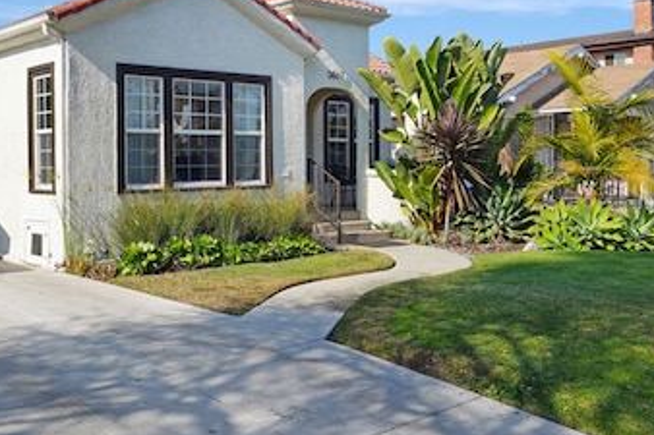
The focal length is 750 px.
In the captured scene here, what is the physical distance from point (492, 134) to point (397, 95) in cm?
215

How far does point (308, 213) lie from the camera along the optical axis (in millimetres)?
13972

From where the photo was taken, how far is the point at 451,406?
547 centimetres

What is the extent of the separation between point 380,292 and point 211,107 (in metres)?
5.67

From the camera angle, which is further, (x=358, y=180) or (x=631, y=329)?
(x=358, y=180)

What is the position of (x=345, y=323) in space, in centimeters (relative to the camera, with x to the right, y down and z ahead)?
(18, 106, 762)

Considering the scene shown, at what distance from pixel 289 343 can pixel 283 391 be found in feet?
4.43

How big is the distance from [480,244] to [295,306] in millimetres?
6888

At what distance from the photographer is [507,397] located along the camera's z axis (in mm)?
5626

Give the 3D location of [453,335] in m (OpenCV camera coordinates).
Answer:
(1.14, 1.06, 6.88)

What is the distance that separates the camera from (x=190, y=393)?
5.64 metres

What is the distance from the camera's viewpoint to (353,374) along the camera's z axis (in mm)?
6180

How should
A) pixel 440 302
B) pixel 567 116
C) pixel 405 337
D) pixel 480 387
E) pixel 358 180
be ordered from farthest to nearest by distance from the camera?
pixel 567 116
pixel 358 180
pixel 440 302
pixel 405 337
pixel 480 387

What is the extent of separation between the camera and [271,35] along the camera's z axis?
13.9m

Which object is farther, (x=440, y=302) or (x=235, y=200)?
(x=235, y=200)

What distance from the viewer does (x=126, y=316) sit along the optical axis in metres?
8.26

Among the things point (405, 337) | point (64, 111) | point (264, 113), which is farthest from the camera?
point (264, 113)

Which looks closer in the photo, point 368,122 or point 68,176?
point 68,176

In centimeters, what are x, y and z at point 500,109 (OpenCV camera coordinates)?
(350, -220, 1515)

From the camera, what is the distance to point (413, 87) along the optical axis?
51.3 ft

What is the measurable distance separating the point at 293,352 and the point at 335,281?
12.0 feet

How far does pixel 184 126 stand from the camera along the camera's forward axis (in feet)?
41.7

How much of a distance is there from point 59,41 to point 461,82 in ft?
25.0
